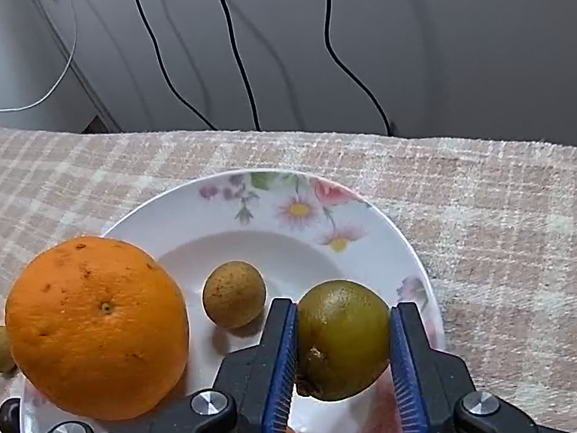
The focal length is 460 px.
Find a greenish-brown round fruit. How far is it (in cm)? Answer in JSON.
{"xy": [341, 339], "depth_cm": 11.6}
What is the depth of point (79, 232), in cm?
26.8
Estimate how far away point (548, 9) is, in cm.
32.3
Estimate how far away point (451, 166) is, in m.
0.225
